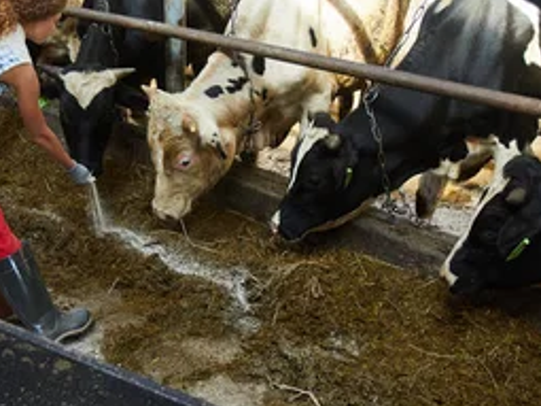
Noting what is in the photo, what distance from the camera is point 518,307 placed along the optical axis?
3.61m

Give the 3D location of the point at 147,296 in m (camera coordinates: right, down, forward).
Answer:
(-0.62, 0.47, 3.98)

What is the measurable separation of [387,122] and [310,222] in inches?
27.8

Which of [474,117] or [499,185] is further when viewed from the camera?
[474,117]

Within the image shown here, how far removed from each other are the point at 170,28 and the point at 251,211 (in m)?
1.15

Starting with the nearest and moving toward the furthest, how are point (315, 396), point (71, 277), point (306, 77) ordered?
point (315, 396) → point (71, 277) → point (306, 77)

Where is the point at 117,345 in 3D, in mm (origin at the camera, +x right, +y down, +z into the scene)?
(-690, 643, 3567)

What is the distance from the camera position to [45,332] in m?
3.46

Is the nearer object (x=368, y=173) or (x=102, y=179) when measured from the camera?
(x=368, y=173)

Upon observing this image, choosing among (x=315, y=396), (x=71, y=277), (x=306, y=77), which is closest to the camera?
(x=315, y=396)

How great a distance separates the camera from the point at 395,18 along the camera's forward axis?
6362mm

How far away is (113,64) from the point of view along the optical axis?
18.0 ft

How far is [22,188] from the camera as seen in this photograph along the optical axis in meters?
5.18

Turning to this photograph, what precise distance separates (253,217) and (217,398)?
1622 mm

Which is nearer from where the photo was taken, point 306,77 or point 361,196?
point 361,196

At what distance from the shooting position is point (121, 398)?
7.15 ft

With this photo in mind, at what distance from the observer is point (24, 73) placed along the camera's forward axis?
10.2 ft

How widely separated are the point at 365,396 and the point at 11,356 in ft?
5.07

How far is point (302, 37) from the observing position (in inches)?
209

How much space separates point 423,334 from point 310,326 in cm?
49

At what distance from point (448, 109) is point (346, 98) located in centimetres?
187

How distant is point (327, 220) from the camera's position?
4171 millimetres

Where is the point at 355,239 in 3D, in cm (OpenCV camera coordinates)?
(43, 19, 424)
